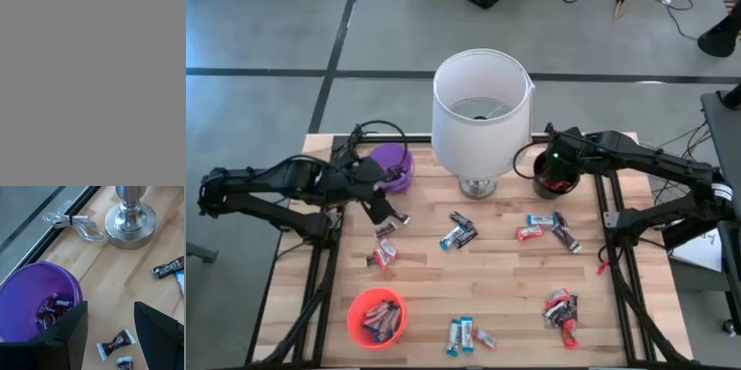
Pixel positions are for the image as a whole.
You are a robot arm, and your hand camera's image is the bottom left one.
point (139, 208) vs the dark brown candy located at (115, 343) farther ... point (139, 208)
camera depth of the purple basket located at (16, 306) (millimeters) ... 324
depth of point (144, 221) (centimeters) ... 38.7
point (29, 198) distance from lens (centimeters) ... 187.7
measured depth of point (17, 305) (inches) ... 12.9
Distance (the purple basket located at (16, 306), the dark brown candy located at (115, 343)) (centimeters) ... 20.4
